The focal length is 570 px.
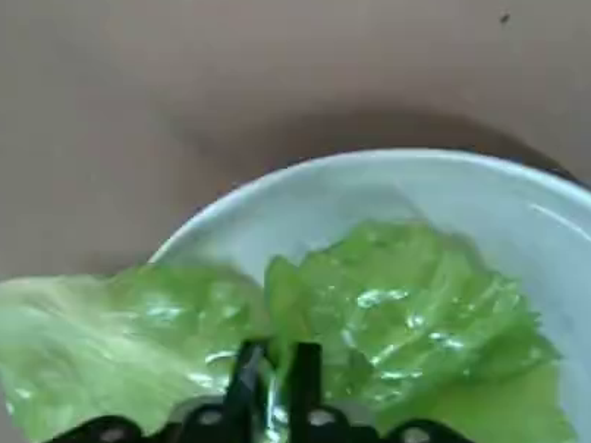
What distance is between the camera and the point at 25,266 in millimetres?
188

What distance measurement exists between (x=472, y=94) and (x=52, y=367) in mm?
133

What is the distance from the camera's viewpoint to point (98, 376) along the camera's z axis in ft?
0.509

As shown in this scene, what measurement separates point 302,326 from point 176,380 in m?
0.036

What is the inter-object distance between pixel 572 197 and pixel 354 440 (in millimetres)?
79

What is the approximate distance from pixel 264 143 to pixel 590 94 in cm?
8.7

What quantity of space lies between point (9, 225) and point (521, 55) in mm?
161

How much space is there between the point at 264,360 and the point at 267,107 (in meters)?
0.067

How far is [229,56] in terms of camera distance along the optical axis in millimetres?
153

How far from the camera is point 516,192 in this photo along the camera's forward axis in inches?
5.54

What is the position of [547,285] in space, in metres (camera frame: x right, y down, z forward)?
(0.067, 0.017, 0.149)

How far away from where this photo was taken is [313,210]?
0.506ft

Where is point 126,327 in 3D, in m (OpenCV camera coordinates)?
(-0.045, 0.028, 0.155)

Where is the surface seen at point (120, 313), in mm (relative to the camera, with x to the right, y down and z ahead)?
(-46, 24, 155)

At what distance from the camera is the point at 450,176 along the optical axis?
142 mm

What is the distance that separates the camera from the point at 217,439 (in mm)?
106

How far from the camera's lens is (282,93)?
0.505ft

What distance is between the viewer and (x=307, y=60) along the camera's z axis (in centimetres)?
15.0
